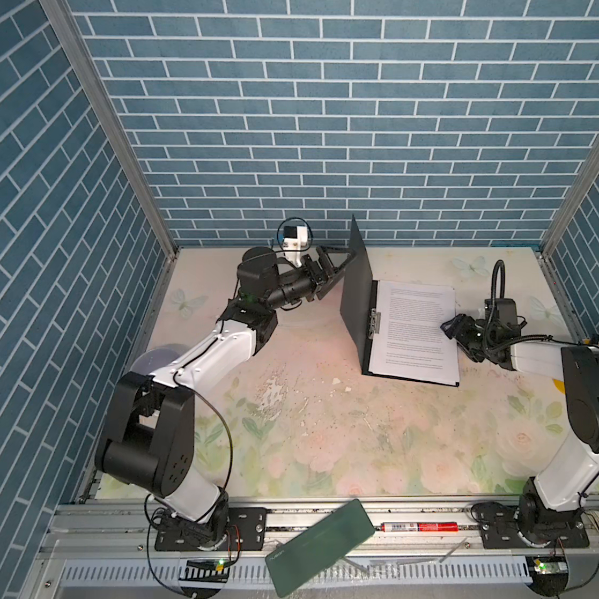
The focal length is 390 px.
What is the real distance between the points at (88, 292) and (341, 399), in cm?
61.3
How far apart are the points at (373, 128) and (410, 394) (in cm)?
64.8
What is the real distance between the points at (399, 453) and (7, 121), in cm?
95.4
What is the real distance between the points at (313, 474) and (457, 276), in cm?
68.6
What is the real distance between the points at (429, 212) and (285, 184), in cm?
42.8
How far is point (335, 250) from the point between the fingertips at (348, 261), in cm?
7.1
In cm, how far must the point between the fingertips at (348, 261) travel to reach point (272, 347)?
23.2
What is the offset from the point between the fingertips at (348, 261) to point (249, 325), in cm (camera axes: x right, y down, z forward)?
-16.1, 11.1, -16.1
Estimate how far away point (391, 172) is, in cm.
106.5
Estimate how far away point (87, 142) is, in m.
0.879
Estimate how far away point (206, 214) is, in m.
1.186
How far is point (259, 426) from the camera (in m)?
0.884
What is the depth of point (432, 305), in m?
1.104
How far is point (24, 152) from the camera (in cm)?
70.0
